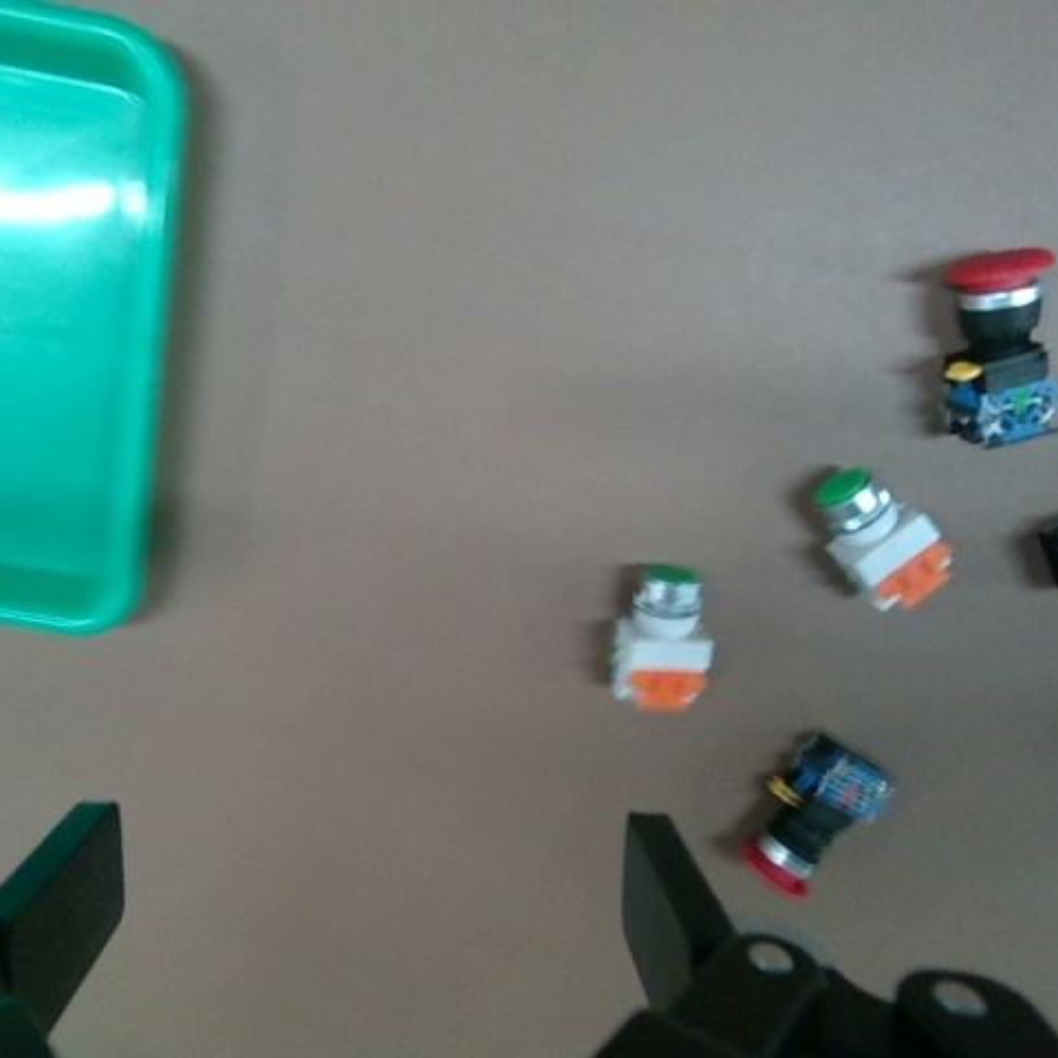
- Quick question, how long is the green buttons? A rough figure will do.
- 7 cm
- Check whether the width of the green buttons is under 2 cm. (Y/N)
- N
